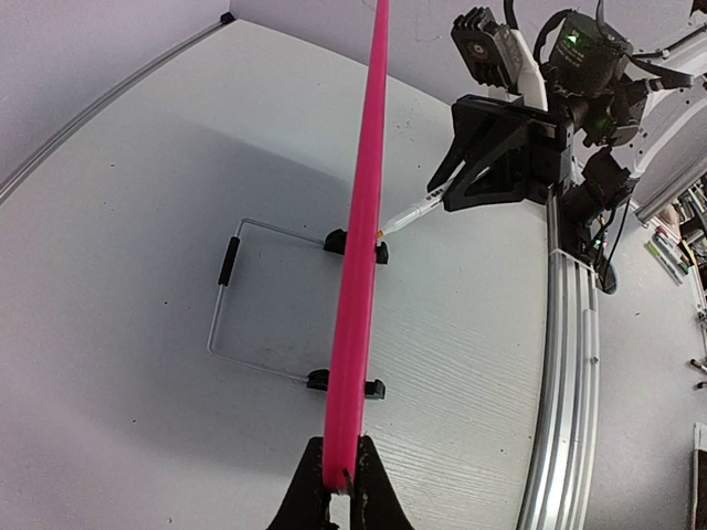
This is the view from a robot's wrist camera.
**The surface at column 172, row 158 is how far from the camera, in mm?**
About 441 mm

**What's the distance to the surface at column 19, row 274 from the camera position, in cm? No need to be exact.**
About 31 cm

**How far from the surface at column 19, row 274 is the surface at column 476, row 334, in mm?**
About 533 mm

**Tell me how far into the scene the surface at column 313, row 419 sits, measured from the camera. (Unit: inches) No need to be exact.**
About 13 in

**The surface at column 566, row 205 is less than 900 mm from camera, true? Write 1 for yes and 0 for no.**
1

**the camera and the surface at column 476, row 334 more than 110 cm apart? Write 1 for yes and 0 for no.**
0

